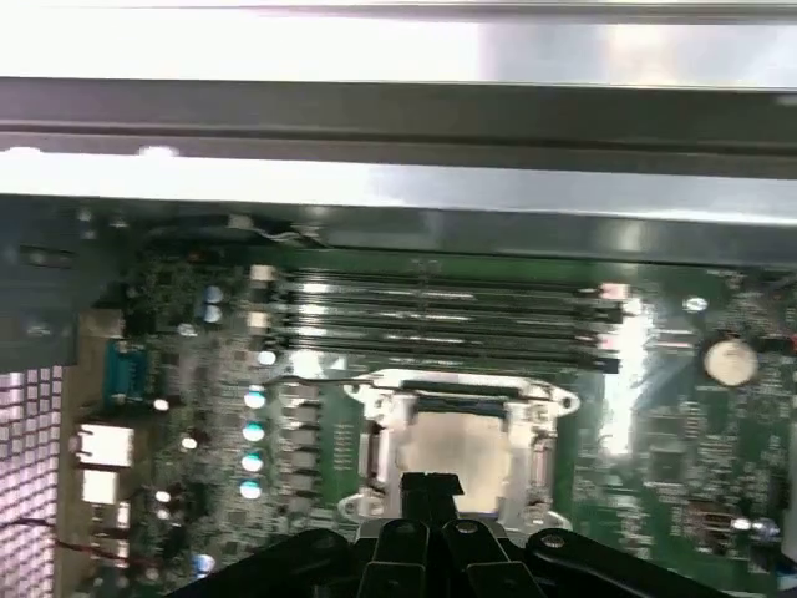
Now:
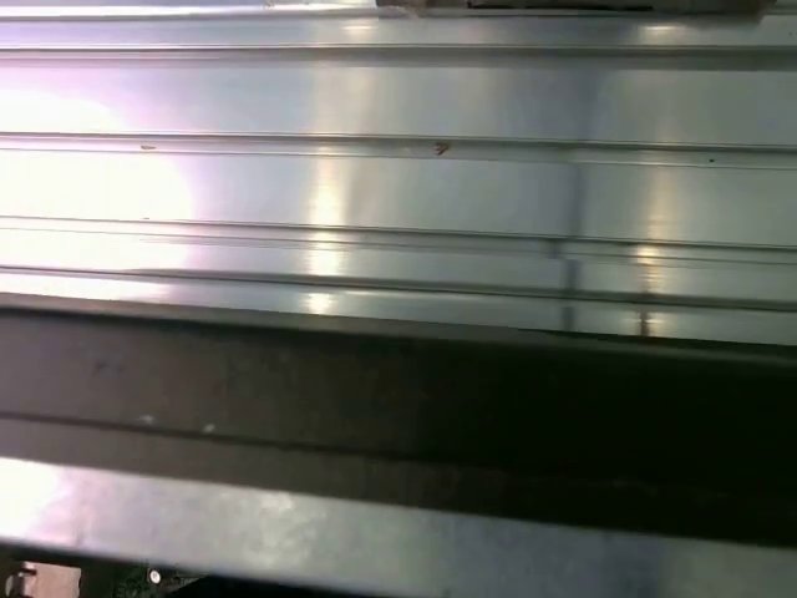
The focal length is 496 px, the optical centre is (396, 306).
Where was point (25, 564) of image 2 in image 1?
[85, 427]
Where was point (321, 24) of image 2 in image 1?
out of view
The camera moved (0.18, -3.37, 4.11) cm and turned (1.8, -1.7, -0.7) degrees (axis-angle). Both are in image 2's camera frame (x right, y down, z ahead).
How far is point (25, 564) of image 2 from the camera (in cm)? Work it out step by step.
In image 1: (85, 427)
Lens distortion: small
With the camera's turn undone = (85, 427) rotated by (-1.8, 1.7, 0.7) degrees = (101, 438)
Parallax in y = 438 - 564 = -126 px
Pixels from centre = 438 - 306 = 132 px
Depth = (focal length * move down - pixels from centre * move ahead) / parallax = (496 * (-3.37) - 132 * 4.11) / (-126) = (-1671.52 - 542.52) / (-126) = -2214.04 / (-126) = 17.6 cm
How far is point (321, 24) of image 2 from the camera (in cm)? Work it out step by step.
In image 1: out of view, so can't triangulate
Depth by eye ≈ 21.6 cm
